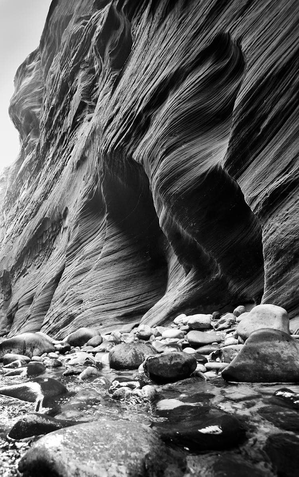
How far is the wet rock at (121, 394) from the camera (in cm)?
256.1
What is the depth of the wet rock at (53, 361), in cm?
448.0
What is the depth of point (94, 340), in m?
5.71
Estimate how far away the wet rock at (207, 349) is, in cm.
377.9
